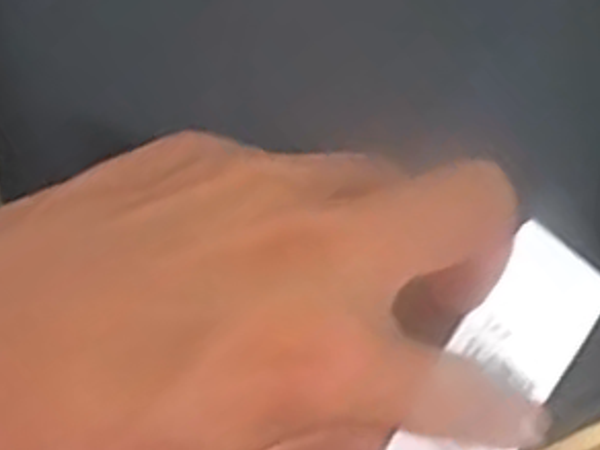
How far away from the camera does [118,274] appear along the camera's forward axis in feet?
0.810

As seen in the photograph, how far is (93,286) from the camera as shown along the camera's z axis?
245 mm

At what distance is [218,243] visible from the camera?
0.836 ft

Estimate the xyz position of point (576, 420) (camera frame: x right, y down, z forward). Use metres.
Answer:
(0.075, 0.053, 0.324)

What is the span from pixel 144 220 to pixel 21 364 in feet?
0.136

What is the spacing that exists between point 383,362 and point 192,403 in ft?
0.139

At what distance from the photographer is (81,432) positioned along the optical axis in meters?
0.245

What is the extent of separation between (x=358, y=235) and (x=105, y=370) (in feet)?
0.208

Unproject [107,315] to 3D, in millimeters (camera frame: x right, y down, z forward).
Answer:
(-39, 19, 242)

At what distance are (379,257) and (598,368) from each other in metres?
0.097

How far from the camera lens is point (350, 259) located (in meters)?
0.261

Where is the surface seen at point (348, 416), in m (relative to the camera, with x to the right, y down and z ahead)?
(0.010, 0.041, 0.256)

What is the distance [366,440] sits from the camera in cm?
30.4

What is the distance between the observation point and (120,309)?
244mm

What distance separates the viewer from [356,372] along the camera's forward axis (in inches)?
9.90

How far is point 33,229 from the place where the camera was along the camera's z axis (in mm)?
256

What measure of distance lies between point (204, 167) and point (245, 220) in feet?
0.065

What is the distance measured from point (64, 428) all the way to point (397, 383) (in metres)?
0.073
